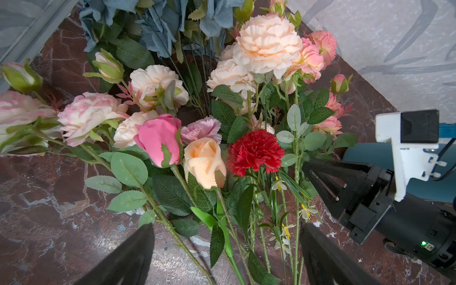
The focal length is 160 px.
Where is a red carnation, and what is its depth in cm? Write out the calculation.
Pixel: (257, 149)
Endpoints: (228, 155), (283, 149)
Size in pixels = √((283 − 228)² + (155 − 149)²) = 55 px
Physical size ≈ 7.0 cm
Depth = focal length × physical size / size in pixels = 160 × 7.0 / 55 = 20.4 cm
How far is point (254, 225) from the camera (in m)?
0.272
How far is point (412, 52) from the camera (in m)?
0.349
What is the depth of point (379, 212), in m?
0.172
